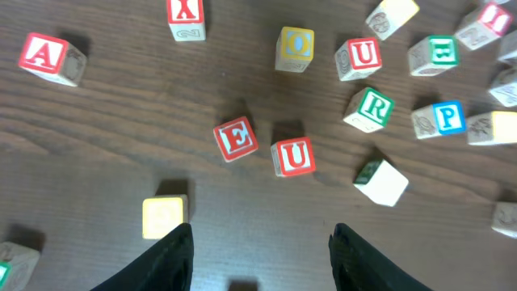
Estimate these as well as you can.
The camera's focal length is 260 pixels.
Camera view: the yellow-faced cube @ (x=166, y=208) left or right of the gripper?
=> Left.
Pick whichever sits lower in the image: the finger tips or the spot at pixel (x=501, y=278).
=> The spot at pixel (x=501, y=278).
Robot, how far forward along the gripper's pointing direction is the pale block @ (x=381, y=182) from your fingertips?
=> 12.0 cm.
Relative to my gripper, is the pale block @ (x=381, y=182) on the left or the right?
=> Right.
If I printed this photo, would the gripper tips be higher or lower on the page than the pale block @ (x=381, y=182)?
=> Lower.
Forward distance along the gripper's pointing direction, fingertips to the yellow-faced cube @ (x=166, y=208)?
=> 9.3 cm.
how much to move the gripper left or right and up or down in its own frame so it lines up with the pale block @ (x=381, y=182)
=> 10.6 cm right, 5.6 cm down.
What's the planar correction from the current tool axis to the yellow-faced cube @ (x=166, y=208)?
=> 7.4 cm left, 6.3 cm down.
